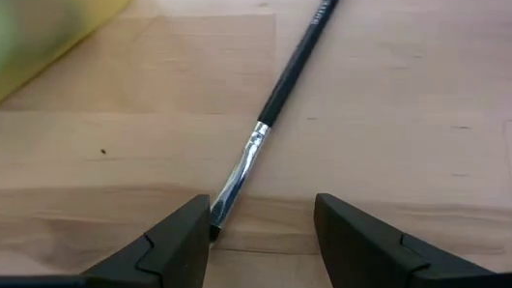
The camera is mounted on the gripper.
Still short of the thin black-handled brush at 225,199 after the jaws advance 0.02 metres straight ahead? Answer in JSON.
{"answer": false}
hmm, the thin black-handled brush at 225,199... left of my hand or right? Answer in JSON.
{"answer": "left"}
